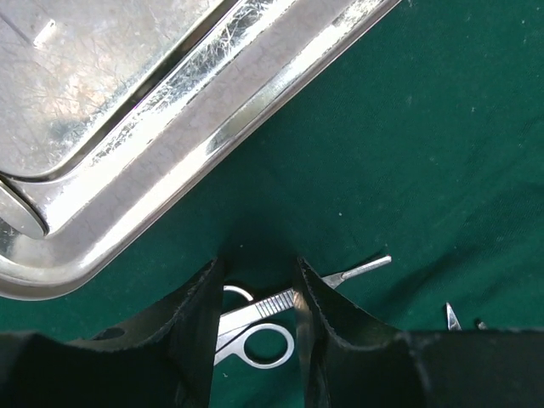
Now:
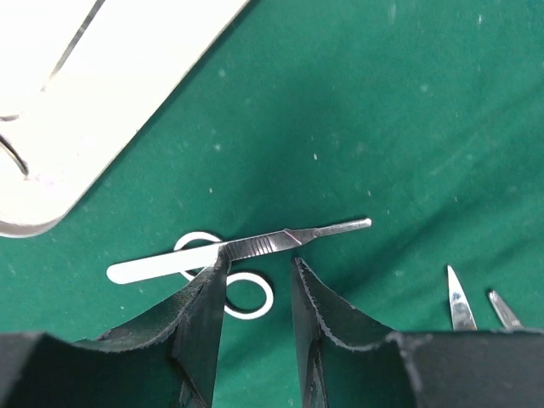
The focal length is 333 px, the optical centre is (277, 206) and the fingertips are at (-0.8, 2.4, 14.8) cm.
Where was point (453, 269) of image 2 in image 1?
[451, 305]
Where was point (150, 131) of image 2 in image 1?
[188, 192]
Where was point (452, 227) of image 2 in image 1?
[452, 271]
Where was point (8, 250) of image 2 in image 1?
[12, 314]
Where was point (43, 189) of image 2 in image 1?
[68, 247]
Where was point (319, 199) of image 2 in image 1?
[342, 250]
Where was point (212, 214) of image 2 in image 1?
[241, 268]
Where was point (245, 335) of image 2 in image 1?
[264, 384]
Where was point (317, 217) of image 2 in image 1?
[341, 266]
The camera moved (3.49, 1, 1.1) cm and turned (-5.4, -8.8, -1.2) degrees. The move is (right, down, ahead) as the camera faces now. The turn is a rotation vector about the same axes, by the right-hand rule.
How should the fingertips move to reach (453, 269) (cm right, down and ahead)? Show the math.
Match in image 1: (451, 305)
Lens distortion: small
Without the rotation = (451, 305) rotated by (5.4, 8.8, 1.2) degrees = (515, 284)
Disparity in x = 515 - 453 = 62 px
Pixels from centre = 515 - 277 = 238 px
Depth = (focal length * move right - pixels from centre * move ahead) / disparity = (333 * 3.49 - 238 * 1.1) / 62 = (1162.17 - 261.8) / 62 = 900.37 / 62 = 14.5 cm
Right of the camera = (x - centre x) * depth / focal length = (453 - 277) * 14.5 / 333 = 7.7 cm
Down from the camera = (y - centre y) * depth / focal length = (269 - 206) * 14.5 / 333 = 2.7 cm
Offset = (right, down, depth) - fingertips = (7.7, 2.7, 14.5) - (-0.8, 2.4, 14.8) = (8.5, 0.3, -0.3) cm
Between the fingers? no
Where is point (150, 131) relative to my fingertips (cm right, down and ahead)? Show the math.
Match in image 1: (188, 192)
Lens distortion: small
Without the rotation = (188, 192) rotated by (5.4, 8.8, 1.2) degrees = (241, 160)
Disparity in x = 241 - 150 = 91 px
Pixels from centre = 241 - 277 = -36 px
Depth = (focal length * move right - pixels from centre * move ahead) / disparity = (333 * 3.49 - (-36) * 1.1) / 91 = (1162.17 - (-39.6)) / 91 = 1201.77 / 91 = 13.2 cm
Right of the camera = (x - centre x) * depth / focal length = (150 - 277) * 13.2 / 333 = -5.0 cm
Down from the camera = (y - centre y) * depth / focal length = (131 - 206) * 13.2 / 333 = -3.0 cm
Offset = (right, down, depth) - fingertips = (-5.0, -3.0, 13.2) - (-0.8, 2.4, 14.8) = (-4.2, -5.4, -1.6) cm
Between the fingers? no
